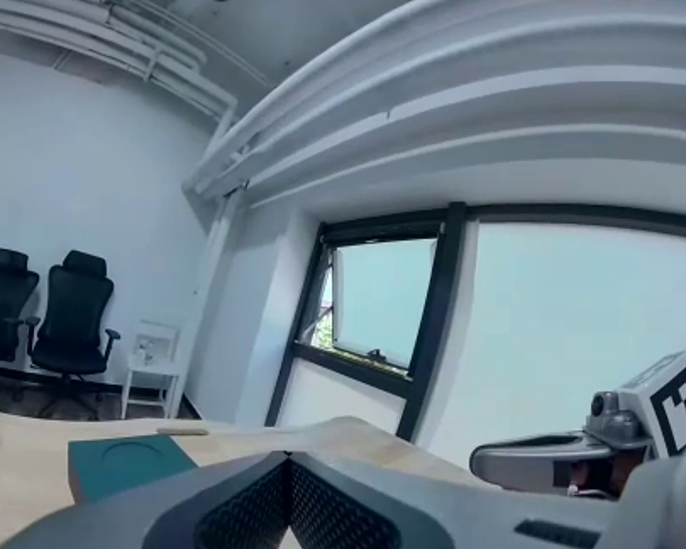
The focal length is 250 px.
**farther from camera: the lid located at (132,463) than the spot at (376,327)?**
no

**Depth-wise, which is further back, the spot at (229,153) or the spot at (434,290)? Tell me briefly.**
Probably the spot at (229,153).

**Work out whether the spot at (361,390) or the spot at (104,258) is the more distant one. Tell me briefly.**
I'd go with the spot at (104,258).

**3 m — is the spot at (349,368) closer than that to the camera?**
yes

**What's the distance from my viewpoint to the spot at (183,360)? (Unit: m) Tell me briefly.**
The camera is 1.68 m from the spot at (183,360).

**Kindly provide the distance between the spot at (104,258) and the spot at (183,360). (Unit: m) Tell me briefly.**
1.09 m or so.

